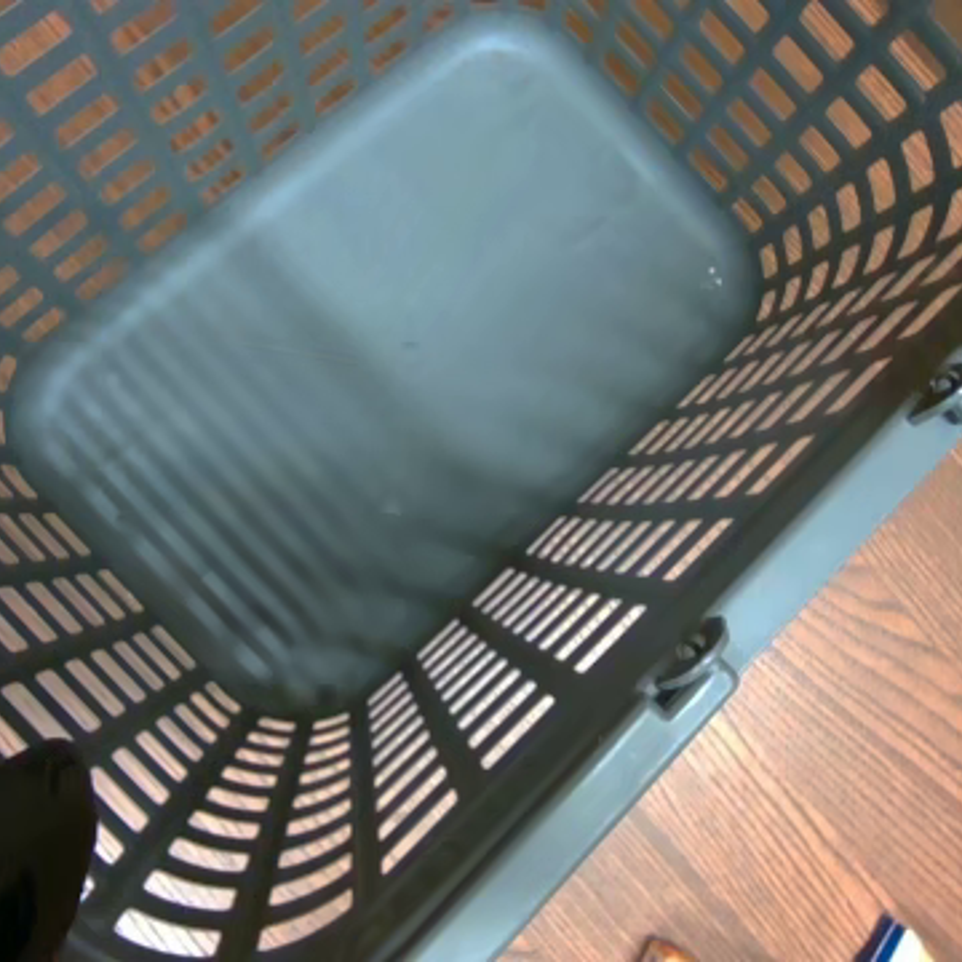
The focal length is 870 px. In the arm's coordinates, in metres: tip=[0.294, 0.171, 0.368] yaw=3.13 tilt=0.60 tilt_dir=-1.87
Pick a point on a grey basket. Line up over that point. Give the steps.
Grey basket: at (474, 402)
Where the gripper would land: (393, 626)
Error right in the picture ≈ 0.039 m
Error up in the picture ≈ 0.118 m
Picture right, in the arm's axes = (cos(yaw), sin(yaw)) = (cos(3.13), sin(3.13)) = (-1.000, 0.012)
Picture up, in the arm's axes = (-sin(yaw), cos(yaw)) = (-0.012, -1.000)
Move = error right × picture right + error up × picture up = 0.039 × (-1.000, 0.012) + 0.118 × (-0.012, -1.000) = (-0.040, -0.118) m
New position = tip + move = (0.294, 0.171) + (-0.040, -0.118) = (0.254, 0.053) m
Length of the move = √((-0.040)² + (-0.118)²) = 0.125 m
Lined up to begin with (within 0.02 m)? 0.125 ≥ 0.02, so no
